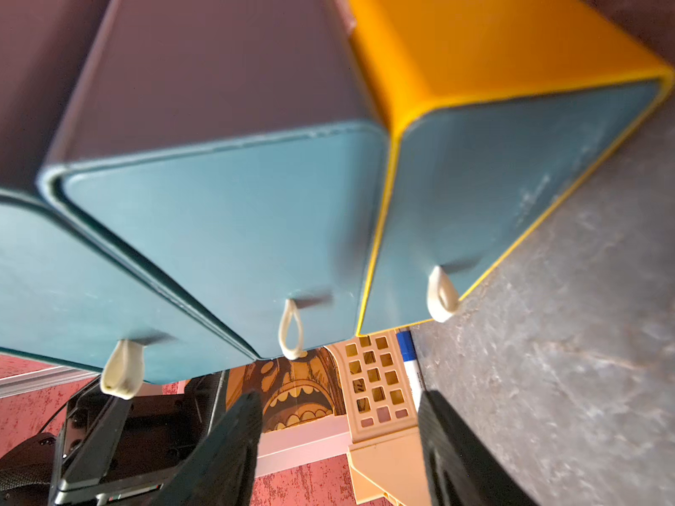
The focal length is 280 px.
how far r the fingers from the marker at (403,336)
Give it in centimetres. No need to be exact. Leave out the unit. Answer: 26
